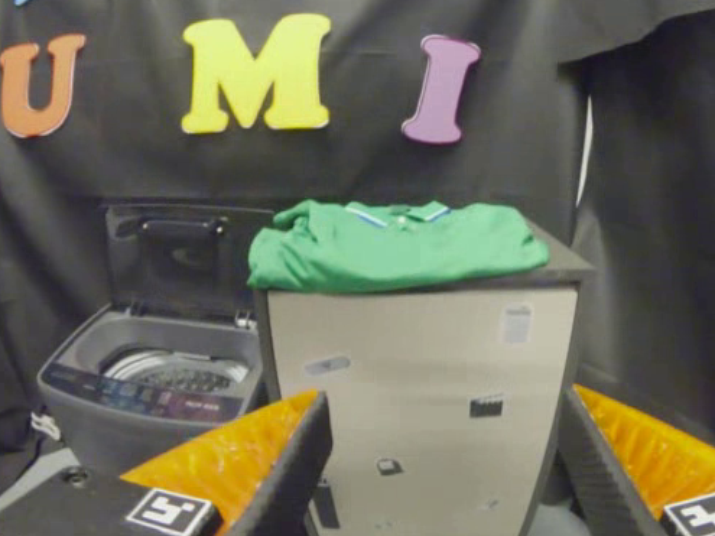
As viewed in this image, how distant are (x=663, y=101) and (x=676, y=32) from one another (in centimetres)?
15.3

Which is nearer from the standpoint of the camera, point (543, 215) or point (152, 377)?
point (152, 377)

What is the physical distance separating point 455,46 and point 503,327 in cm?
82.4

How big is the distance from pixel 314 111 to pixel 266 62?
0.182 metres

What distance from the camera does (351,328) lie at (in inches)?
19.68

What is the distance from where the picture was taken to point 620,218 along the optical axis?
86.2 centimetres

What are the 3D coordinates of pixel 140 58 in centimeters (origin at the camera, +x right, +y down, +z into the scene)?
(-58.2, -56.3, 96.6)

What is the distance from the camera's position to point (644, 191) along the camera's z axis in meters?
0.758

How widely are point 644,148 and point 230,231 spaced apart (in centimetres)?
79.9

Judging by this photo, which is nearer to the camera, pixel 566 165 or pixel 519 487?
pixel 519 487

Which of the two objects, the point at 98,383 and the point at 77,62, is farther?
the point at 77,62

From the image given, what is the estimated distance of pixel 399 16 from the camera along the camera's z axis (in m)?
0.940

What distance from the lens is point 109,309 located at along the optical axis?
33.16 inches

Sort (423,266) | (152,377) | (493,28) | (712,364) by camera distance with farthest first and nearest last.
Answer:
(493,28), (152,377), (712,364), (423,266)

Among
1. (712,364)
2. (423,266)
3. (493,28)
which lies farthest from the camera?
(493,28)

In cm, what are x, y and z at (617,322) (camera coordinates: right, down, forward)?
(56.4, 15.6, 91.1)

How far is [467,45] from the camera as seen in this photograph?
37.86 inches

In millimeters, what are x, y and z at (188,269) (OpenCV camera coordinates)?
(-321, 11, 840)

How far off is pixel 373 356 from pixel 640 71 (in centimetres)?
77.1

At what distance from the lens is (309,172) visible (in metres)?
1.074

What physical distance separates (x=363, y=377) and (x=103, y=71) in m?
1.078

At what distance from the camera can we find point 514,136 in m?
1.010

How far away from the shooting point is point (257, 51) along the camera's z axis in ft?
3.177
